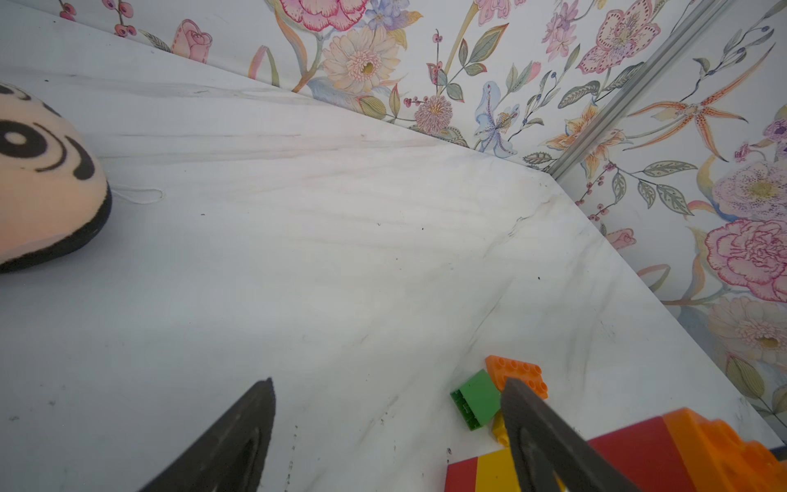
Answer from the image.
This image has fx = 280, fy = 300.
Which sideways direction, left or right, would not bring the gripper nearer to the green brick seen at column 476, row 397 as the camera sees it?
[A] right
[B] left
B
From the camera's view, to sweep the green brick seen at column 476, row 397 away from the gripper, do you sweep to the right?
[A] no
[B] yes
B
